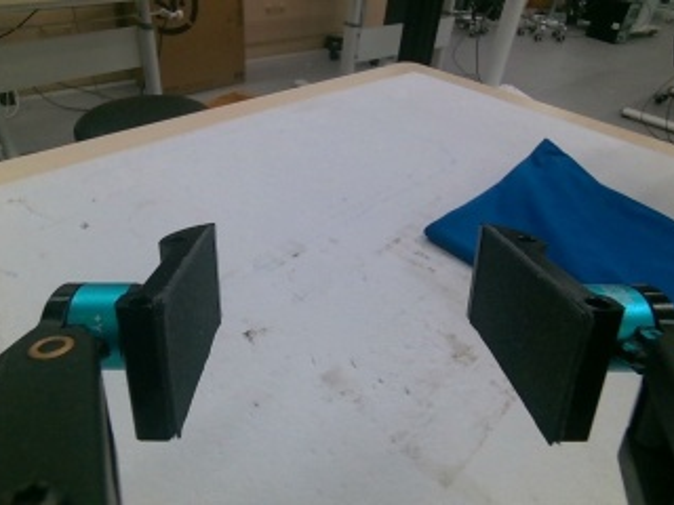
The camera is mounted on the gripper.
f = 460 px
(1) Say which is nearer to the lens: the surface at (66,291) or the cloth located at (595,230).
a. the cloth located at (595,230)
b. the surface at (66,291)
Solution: b
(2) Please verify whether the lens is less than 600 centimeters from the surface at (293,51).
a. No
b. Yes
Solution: b
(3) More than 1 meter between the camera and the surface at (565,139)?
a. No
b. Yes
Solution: a
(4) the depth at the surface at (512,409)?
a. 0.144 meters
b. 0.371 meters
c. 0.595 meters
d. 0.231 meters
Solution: d
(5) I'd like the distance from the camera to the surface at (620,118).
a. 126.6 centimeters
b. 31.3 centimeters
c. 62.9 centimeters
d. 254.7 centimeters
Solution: d
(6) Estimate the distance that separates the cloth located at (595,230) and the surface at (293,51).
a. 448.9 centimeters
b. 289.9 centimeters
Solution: b
